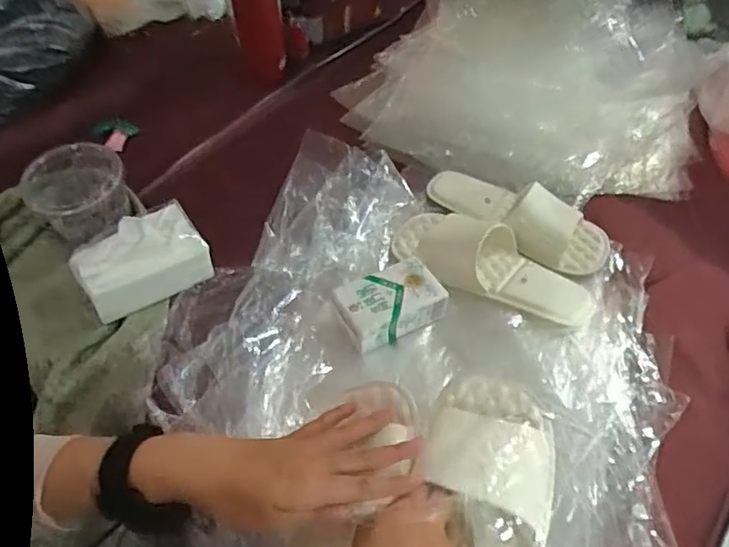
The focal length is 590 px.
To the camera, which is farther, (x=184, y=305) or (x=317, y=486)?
(x=184, y=305)

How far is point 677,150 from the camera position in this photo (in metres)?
0.786

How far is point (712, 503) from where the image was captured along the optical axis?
52.8 cm

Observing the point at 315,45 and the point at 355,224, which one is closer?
the point at 355,224

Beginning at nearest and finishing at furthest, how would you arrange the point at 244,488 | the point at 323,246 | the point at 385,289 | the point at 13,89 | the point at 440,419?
the point at 244,488 → the point at 440,419 → the point at 385,289 → the point at 323,246 → the point at 13,89

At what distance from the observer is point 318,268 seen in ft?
2.162

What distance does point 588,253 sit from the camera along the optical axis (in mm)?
677

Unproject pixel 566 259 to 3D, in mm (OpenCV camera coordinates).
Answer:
(230, -16, 668)

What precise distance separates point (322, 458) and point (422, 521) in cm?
8.3

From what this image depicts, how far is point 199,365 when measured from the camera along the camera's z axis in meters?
0.572

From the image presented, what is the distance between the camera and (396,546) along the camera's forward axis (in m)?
0.392

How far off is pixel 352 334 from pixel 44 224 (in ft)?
1.300

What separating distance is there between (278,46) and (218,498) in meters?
0.698

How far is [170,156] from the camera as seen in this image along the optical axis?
789 millimetres

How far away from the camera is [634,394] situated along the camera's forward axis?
22.74 inches

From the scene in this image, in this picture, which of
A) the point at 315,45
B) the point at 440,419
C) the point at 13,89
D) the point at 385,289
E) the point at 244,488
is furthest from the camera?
the point at 315,45

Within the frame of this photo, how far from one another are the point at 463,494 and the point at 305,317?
27.8cm

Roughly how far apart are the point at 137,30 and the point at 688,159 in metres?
0.863

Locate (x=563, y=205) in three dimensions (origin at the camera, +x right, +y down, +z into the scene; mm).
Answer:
(235, -80, 691)

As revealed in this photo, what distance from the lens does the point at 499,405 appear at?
1.597ft

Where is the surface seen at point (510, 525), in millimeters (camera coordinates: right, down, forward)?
(101, 176, 408)

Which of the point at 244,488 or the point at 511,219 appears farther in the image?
the point at 511,219

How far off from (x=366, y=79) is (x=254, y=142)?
0.616 feet
